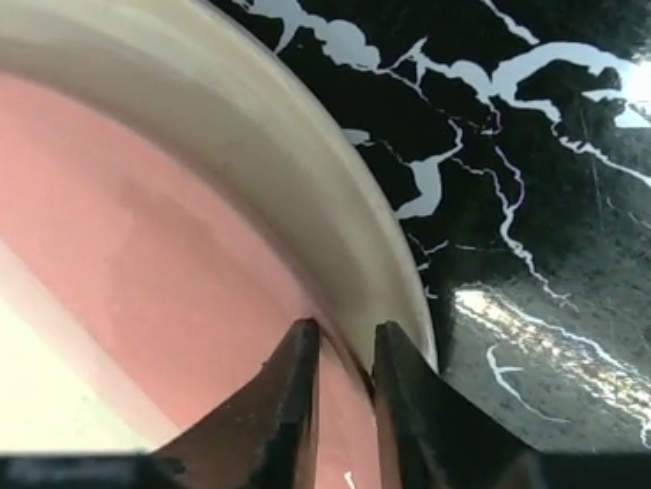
Farther one, the spot at pixel (329, 150) or the spot at pixel (87, 385)? The spot at pixel (87, 385)
Could you tell me how far apart the spot at pixel (196, 179) and the spot at pixel (246, 256) really are? 0.019 m
I'm wondering how far the spot at pixel (145, 52) is from the spot at pixel (11, 258). 0.061 m
From this vantage point, how far off is the spot at pixel (145, 52)? 0.144 m
